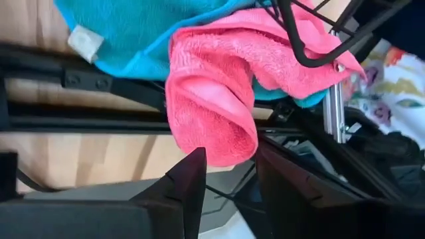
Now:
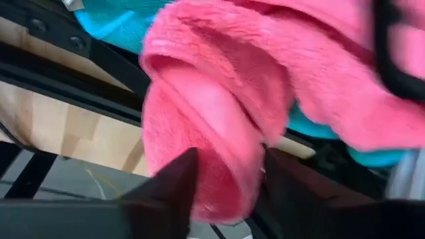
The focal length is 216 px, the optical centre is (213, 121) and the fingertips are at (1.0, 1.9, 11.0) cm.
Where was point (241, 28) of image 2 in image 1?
[222, 47]
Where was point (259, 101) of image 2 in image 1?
[238, 86]
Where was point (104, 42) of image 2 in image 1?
[125, 78]
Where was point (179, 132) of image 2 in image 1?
[198, 120]
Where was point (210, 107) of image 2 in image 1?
[217, 97]
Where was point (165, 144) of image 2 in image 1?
[193, 130]
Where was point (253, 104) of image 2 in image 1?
[236, 88]
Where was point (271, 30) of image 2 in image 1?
[238, 44]
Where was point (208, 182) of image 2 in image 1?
[228, 142]
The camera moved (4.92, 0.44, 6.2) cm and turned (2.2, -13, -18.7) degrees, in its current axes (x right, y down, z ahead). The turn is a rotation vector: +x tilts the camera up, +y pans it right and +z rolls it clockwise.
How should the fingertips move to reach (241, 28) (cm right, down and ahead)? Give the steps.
Same point in image 1: (222, 47)
Lens distortion: small
Without the rotation = (222, 47) rotated by (-2.2, 13, 18.7) degrees = (294, 68)
Disparity in x = 294 − 241 = 53 px
Pixels from centre = 294 − 213 = 81 px
Depth = (focal length × move right − pixels from centre × move ahead) ÷ disparity = (216 × 4.92 − 81 × 6.2) ÷ 53 = (1062.72 − 502.2) ÷ 53 = 560.52 ÷ 53 = 10.6 cm
Right of the camera = (x − centre x) × depth ÷ focal length = (241 − 213) × 10.6 ÷ 216 = 1.4 cm
Down from the camera = (y − centre y) × depth ÷ focal length = (28 − 121) × 10.6 ÷ 216 = -4.6 cm
From the fingertips = (right, down, depth) − fingertips = (1.4, -4.6, 10.6) − (1.0, 1.9, 11.0) = (0.4, -6.5, -0.4) cm
If I closed now, would that point be between the fingertips? no
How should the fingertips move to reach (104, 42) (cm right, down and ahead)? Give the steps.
Same point in image 1: (125, 78)
Lens distortion: small
Without the rotation = (125, 78) rotated by (-2.2, 13, 18.7) degrees = (193, 72)
Disparity in x = 193 − 104 = 89 px
Pixels from centre = 193 − 213 = -20 px
Depth = (focal length × move right − pixels from centre × move ahead) ÷ disparity = (216 × 4.92 − (-20) × 6.2) ÷ 89 = (1062.72 − (-124)) ÷ 89 = 1186.72 ÷ 89 = 13.3 cm
Right of the camera = (x − centre x) × depth ÷ focal length = (104 − 213) × 13.3 ÷ 216 = -6.7 cm
Down from the camera = (y − centre y) × depth ÷ focal length = (42 − 121) × 13.3 ÷ 216 = -4.9 cm
From the fingertips = (right, down, depth) − fingertips = (-6.7, -4.9, 13.3) − (1.0, 1.9, 11.0) = (-7.7, -6.8, 2.3) cm
If I closed now, would that point be between the fingertips? no
